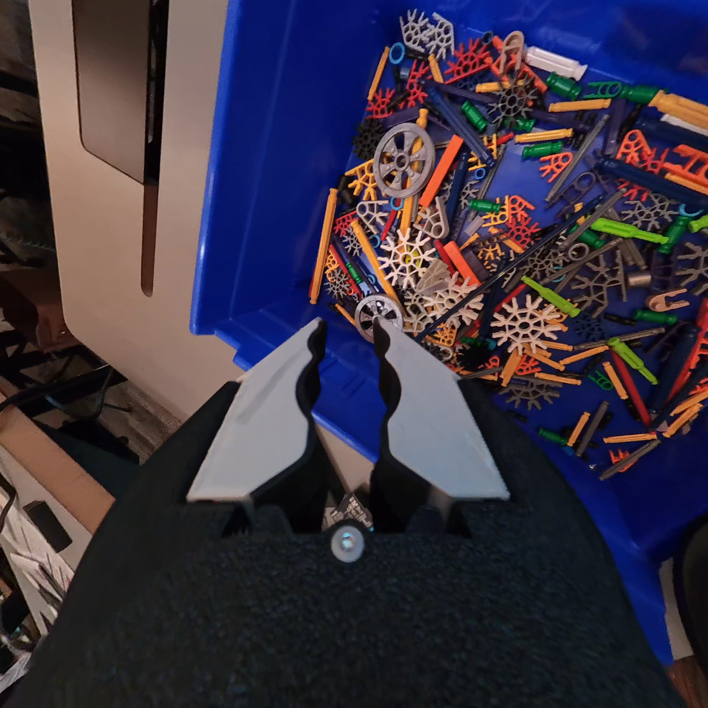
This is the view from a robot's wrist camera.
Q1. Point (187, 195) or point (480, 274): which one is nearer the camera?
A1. point (480, 274)

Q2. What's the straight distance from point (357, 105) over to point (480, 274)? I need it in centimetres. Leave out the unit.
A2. 12.8

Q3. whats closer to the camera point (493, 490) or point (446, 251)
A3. point (493, 490)

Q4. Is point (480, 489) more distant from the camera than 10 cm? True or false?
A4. False.

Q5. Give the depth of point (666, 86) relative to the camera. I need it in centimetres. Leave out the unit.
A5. 13.3

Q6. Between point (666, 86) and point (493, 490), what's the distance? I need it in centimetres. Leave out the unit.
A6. 19.8

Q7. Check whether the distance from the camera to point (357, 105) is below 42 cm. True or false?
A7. True.

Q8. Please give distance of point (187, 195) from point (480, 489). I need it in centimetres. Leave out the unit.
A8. 32.8

